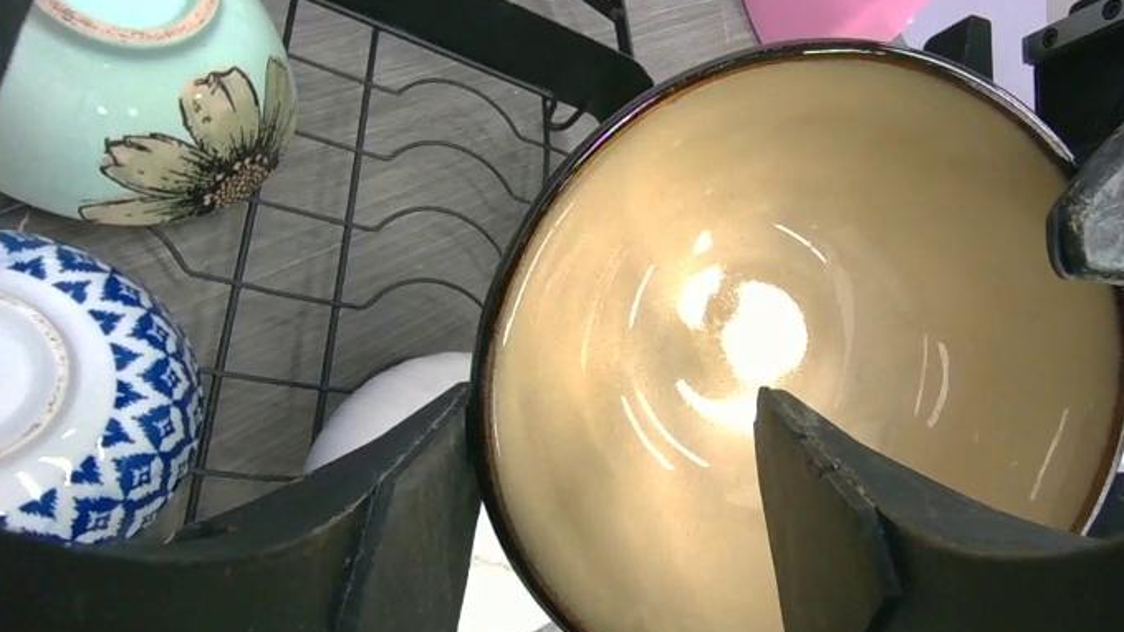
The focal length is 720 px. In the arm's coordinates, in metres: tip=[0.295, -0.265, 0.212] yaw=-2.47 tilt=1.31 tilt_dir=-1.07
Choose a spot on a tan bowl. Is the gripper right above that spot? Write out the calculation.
Tan bowl: at (782, 237)
Going straight down, the gripper lands at: (619, 400)
Error right in the picture ≈ 0.025 m
Error up in the picture ≈ 0.034 m
Picture right, in the arm's axes = (cos(yaw), sin(yaw)) = (cos(-2.47), sin(-2.47)) = (-0.783, -0.622)
Picture up, in the arm's axes = (-sin(yaw), cos(yaw)) = (0.622, -0.783)
Move = error right * picture right + error up * picture up = 0.025 * (-0.783, -0.622) + 0.034 * (0.622, -0.783) = (0.002, -0.042) m
Target = tip + move = (0.295, -0.265) + (0.002, -0.042) = (0.297, -0.307) m
Length of the move = sqrt(0.002^2 + (-0.042)^2) = 0.042 m
Lined up (within 0.02 m)? 0.042 >= 0.02, so no
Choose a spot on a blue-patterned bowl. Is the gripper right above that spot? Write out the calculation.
Blue-patterned bowl: at (65, 381)
Going straight down, the gripper lands at: (619, 400)
Error right in the picture ≈ -0.104 m
Error up in the picture ≈ 0.017 m
Picture right, in the arm's axes = (cos(yaw), sin(yaw)) = (cos(-2.47), sin(-2.47)) = (-0.783, -0.622)
Picture up, in the arm's axes = (-sin(yaw), cos(yaw)) = (0.622, -0.783)
Move = error right * picture right + error up * picture up = -0.104 * (-0.783, -0.622) + 0.017 * (0.622, -0.783) = (0.092, 0.051) m
Target = tip + move = (0.295, -0.265) + (0.092, 0.051) = (0.387, -0.214) m
Length of the move = sqrt(0.092^2 + 0.051^2) = 0.105 m
Lined up (within 0.02 m)? 0.105 >= 0.02, so no
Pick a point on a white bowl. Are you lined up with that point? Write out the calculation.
White bowl: at (500, 616)
Going straight down, the gripper lands at: (619, 400)
Error right in the picture ≈ 0.029 m (measured parallel to the ground, though from here the point appears left of the landing spot)
Error up in the picture ≈ -0.044 m
Picture right, in the arm's axes = (cos(yaw), sin(yaw)) = (cos(-2.47), sin(-2.47)) = (-0.783, -0.622)
Picture up, in the arm's axes = (-sin(yaw), cos(yaw)) = (0.622, -0.783)
Move = error right * picture right + error up * picture up = 0.029 * (-0.783, -0.622) + (-0.044) * (0.622, -0.783) = (-0.050, 0.016) m
Target = tip + move = (0.295, -0.265) + (-0.050, 0.016) = (0.245, -0.249) m
Length of the move = sqrt((-0.050)^2 + 0.016^2) = 0.052 m
Lined up (within 0.02 m)? 0.052 >= 0.02, so no
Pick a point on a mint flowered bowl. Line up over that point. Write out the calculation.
Mint flowered bowl: at (144, 113)
Going straight down, the gripper lands at: (619, 400)
Error right in the picture ≈ -0.106 m
Error up in the picture ≈ 0.106 m
Picture right, in the arm's axes = (cos(yaw), sin(yaw)) = (cos(-2.47), sin(-2.47)) = (-0.783, -0.622)
Picture up, in the arm's axes = (-sin(yaw), cos(yaw)) = (0.622, -0.783)
Move = error right * picture right + error up * picture up = -0.106 * (-0.783, -0.622) + 0.106 * (0.622, -0.783) = (0.149, -0.017) m
Target = tip + move = (0.295, -0.265) + (0.149, -0.017) = (0.444, -0.282) m
Length of the move = sqrt(0.149^2 + (-0.017)^2) = 0.150 m
Lined up already (within 0.02 m)? 0.150 >= 0.02, so no
